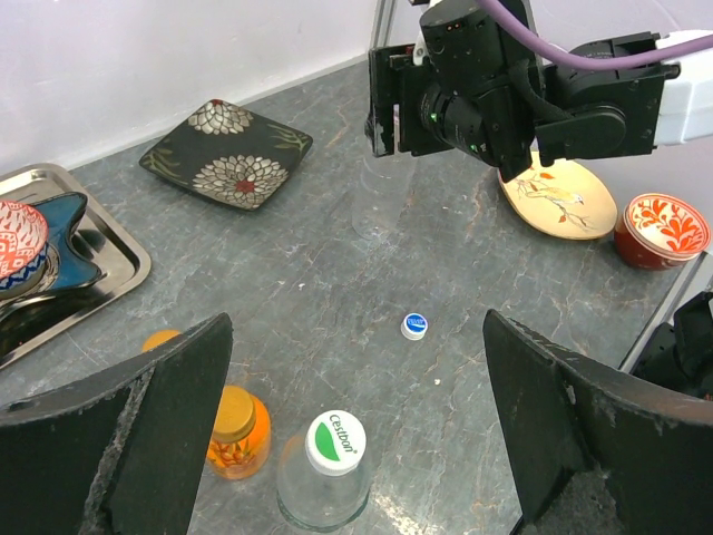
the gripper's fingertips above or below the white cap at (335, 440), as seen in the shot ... above
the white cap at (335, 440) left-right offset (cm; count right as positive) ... -1.3
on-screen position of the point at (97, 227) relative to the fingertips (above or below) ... above
